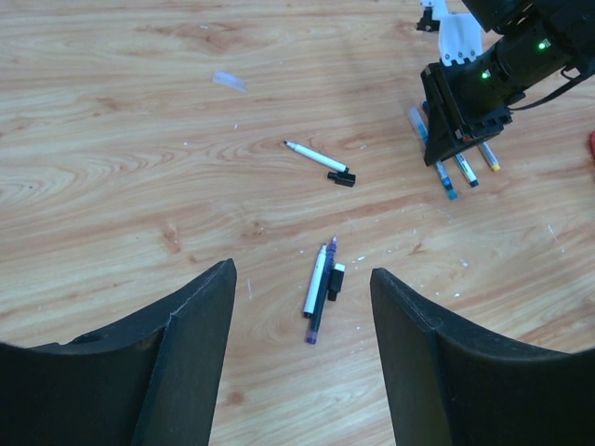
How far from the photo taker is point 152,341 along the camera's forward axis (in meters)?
0.07

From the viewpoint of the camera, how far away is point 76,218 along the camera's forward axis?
364mm

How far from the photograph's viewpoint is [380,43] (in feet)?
1.81

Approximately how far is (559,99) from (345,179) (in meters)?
0.44

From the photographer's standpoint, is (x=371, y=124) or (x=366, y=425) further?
(x=371, y=124)

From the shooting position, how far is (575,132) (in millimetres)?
584

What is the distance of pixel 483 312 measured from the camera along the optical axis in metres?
0.43

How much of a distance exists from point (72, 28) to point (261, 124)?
260mm

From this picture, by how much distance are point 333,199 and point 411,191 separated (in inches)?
4.26

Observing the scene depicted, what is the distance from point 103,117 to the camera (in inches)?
16.11

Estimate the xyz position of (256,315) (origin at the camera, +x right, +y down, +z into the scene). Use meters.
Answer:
(-0.048, 0.091, 0.372)

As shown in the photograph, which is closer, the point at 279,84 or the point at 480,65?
the point at 480,65

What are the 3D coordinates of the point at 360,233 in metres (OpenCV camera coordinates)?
(0.067, 0.009, 0.431)

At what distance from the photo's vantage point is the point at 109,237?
0.36 meters

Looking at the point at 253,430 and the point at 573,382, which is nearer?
the point at 573,382

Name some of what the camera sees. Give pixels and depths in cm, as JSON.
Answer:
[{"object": "desk", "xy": [139, 186], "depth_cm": 39.1}]

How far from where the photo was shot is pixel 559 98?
0.60 m

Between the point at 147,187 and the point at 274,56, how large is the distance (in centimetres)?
25.4
